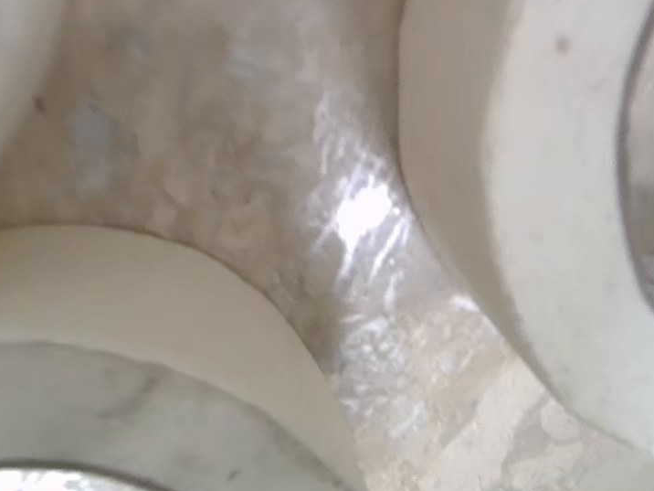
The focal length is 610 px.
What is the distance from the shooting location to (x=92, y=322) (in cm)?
8.1

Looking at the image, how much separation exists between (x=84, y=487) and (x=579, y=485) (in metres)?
0.117

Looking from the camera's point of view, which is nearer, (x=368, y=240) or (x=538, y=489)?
(x=368, y=240)

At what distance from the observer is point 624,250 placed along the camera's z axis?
90 millimetres

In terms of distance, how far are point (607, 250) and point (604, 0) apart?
0.103 ft

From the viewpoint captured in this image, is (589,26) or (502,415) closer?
(589,26)

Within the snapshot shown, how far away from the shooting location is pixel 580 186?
85 mm

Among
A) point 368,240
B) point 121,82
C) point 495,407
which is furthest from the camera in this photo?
point 495,407

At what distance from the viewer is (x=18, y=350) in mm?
75

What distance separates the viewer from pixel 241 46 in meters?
0.103

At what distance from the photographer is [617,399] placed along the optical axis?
0.100m

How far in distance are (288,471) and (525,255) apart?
0.142 feet

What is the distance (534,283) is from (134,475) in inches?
2.39

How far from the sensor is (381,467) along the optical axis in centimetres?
14.5

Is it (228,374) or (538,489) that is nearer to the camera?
(228,374)

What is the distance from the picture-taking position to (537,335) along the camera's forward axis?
0.092m

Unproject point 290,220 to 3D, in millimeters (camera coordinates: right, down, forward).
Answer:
(-7, -5, 118)

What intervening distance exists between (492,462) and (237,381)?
0.088m

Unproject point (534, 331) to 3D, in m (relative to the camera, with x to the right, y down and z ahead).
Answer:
(0.029, 0.011, 0.092)

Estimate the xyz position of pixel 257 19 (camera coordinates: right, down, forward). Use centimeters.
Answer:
(-1.2, -3.6, 10.2)

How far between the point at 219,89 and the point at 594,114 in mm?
59

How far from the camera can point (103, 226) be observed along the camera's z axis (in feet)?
0.359

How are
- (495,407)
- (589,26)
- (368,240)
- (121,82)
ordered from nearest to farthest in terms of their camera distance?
(589,26) → (121,82) → (368,240) → (495,407)
